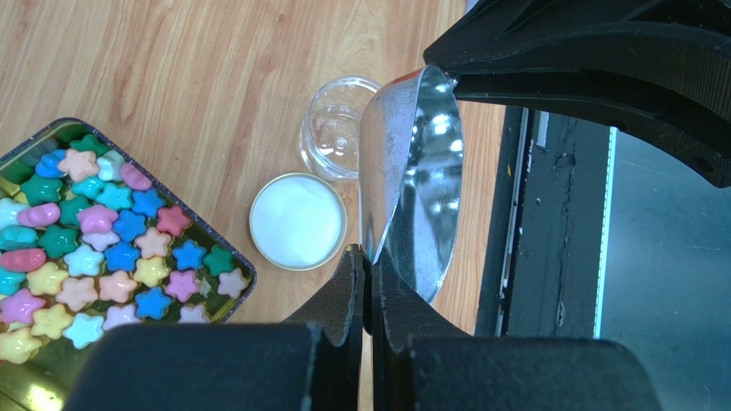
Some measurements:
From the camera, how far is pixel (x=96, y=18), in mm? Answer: 310
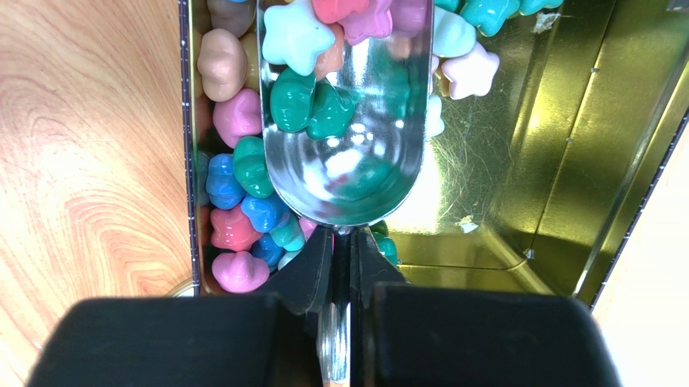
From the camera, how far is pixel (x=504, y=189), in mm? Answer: 204
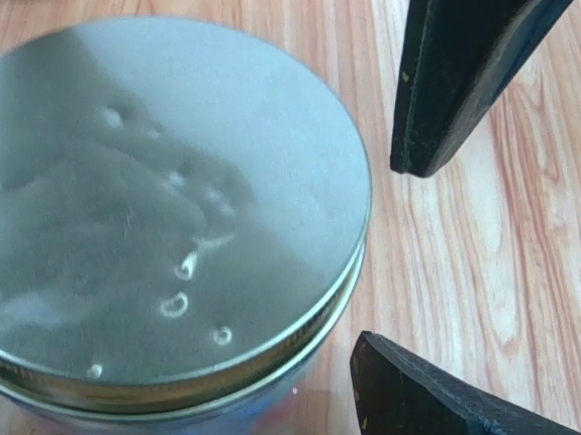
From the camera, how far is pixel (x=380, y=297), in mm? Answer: 184
